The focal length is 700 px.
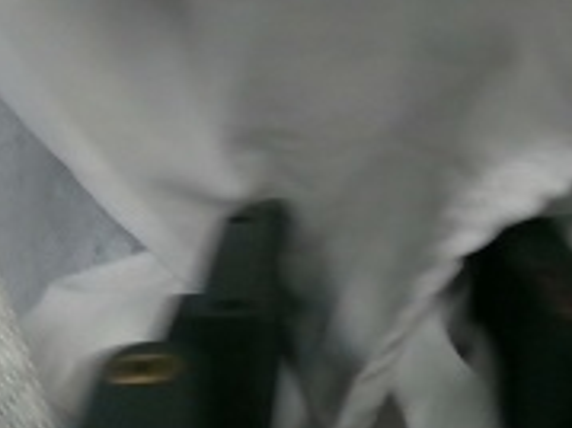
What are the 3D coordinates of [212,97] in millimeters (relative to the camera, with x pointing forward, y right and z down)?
(126, -13, -21)

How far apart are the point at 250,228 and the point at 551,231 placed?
0.041 metres

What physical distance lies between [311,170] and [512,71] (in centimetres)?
3.4

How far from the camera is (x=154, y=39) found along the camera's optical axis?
0.134 m

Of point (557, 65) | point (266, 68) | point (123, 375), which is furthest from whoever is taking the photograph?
point (266, 68)

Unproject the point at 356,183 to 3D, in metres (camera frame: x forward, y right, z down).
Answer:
(0.104, 0.011, -0.005)

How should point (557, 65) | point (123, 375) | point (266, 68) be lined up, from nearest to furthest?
1. point (123, 375)
2. point (557, 65)
3. point (266, 68)

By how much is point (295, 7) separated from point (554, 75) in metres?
0.043

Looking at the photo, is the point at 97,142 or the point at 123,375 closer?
the point at 123,375

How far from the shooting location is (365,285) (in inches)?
3.82

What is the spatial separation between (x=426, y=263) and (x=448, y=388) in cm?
1.9

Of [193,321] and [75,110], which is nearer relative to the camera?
[193,321]

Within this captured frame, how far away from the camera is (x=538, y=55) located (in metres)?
0.091

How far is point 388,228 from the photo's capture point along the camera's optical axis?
0.097 meters

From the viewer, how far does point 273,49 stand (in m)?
0.115

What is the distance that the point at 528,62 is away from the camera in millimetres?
91

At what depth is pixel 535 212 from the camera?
0.095 meters

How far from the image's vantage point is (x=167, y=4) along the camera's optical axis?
133 mm

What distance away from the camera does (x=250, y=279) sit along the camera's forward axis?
84mm

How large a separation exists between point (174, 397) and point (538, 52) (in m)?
0.064

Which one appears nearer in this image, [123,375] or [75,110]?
[123,375]

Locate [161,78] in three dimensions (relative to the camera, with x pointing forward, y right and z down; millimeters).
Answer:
(134, -24, -26)
